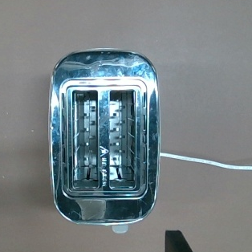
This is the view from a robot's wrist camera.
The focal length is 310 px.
Prompt: I'm about to grab the toaster at pixel (103, 143). How wide is it?
A: 22.4 centimetres B: 15.4 centimetres
Response: B

Prompt: What is the length of the toaster at pixel (103, 143) at its widest or tallest, whichever is longer?
A: 24.6 centimetres B: 50.9 centimetres
Response: A

